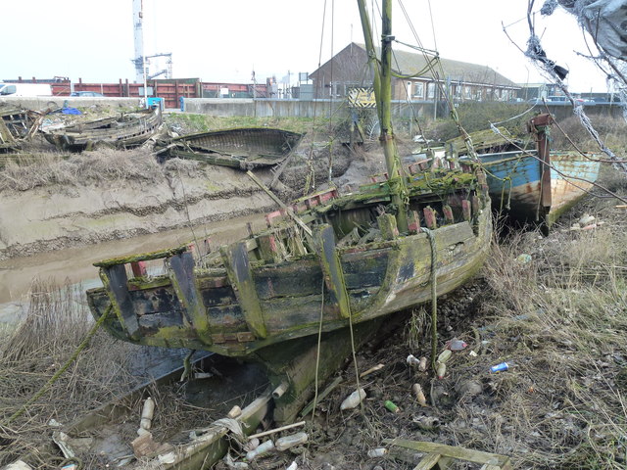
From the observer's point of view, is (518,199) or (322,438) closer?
(322,438)

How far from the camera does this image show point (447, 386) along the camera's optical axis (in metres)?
4.41

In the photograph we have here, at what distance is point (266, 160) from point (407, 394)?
14.8 meters

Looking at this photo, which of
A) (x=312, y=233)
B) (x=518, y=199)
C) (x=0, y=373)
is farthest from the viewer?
(x=518, y=199)

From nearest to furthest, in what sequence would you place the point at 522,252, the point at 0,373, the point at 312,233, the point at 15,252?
the point at 312,233 < the point at 0,373 < the point at 522,252 < the point at 15,252

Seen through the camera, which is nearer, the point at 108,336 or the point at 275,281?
the point at 275,281

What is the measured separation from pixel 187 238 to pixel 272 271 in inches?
439

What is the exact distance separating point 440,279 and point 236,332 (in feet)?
6.84

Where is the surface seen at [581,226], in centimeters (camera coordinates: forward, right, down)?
(902, 489, -15)

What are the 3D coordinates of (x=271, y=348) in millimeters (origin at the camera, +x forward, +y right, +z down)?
(4488, -378, 1028)

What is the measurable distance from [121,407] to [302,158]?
15.4 metres

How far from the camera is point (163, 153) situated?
57.2 feet

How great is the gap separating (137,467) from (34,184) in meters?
12.2

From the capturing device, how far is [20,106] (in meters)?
17.2

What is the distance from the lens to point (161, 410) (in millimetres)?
4875

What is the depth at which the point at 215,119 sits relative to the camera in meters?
26.8

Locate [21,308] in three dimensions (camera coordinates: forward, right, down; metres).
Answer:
(7.43, -4.40, 1.11)

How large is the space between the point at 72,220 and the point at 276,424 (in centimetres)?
1126

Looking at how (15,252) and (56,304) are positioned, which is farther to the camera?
(15,252)

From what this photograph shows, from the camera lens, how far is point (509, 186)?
29.7 feet

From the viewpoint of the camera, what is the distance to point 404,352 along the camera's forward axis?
530 cm

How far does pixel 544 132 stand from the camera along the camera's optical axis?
28.8 feet

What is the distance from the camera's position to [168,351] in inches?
259
